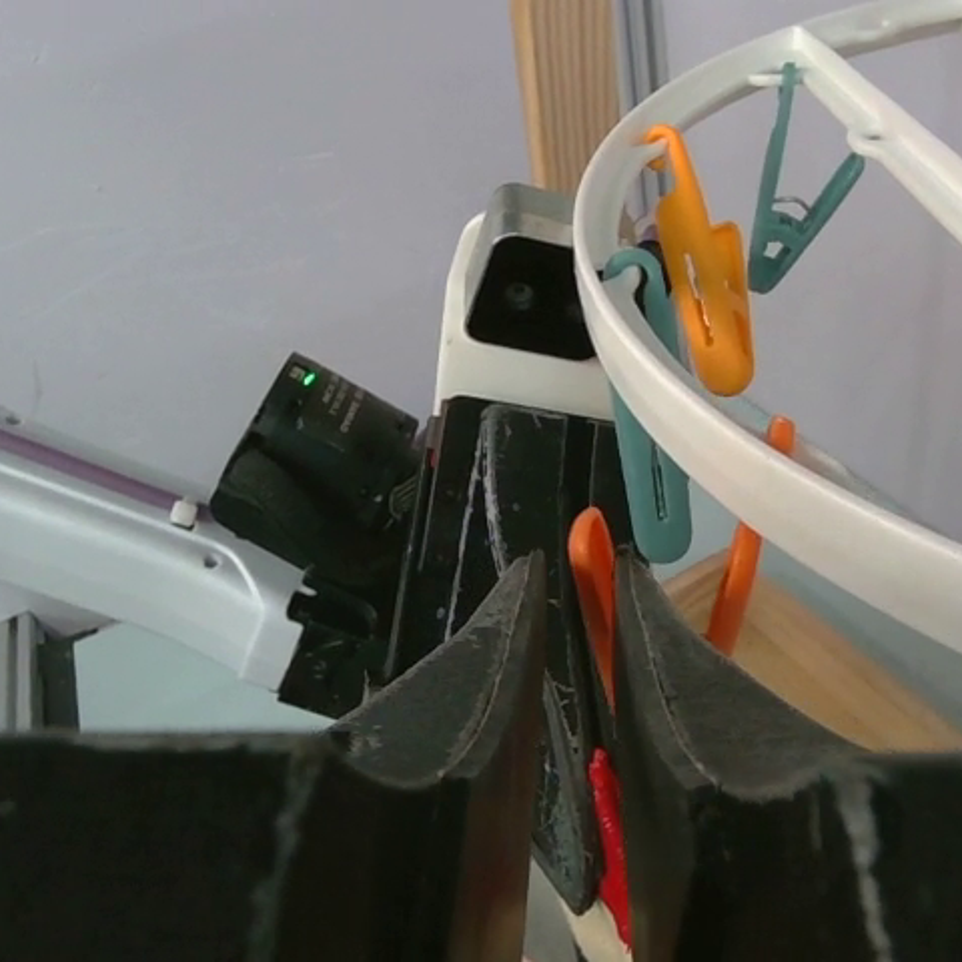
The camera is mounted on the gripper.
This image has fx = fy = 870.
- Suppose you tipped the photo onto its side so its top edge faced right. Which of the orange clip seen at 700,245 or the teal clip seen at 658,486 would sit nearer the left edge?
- The teal clip.
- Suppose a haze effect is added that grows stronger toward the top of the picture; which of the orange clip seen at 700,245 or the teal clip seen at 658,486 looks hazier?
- The orange clip.
